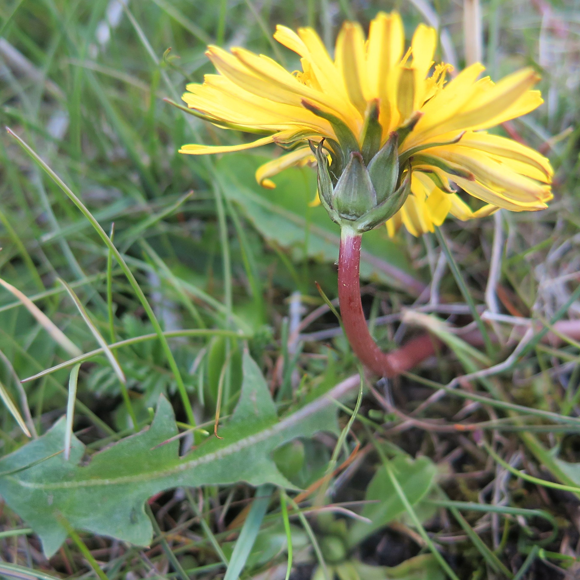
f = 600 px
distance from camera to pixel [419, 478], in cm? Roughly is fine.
7 cm from the camera.
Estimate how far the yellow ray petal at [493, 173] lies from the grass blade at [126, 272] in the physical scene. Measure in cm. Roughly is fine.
I'd say 4 cm.
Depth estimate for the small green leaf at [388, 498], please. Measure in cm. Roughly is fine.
Looks like 7 cm.
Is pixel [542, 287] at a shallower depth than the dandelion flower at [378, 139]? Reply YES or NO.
NO
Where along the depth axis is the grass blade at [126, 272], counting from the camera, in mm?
64 mm.
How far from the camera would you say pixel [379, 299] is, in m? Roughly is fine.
Approximately 0.09 m.
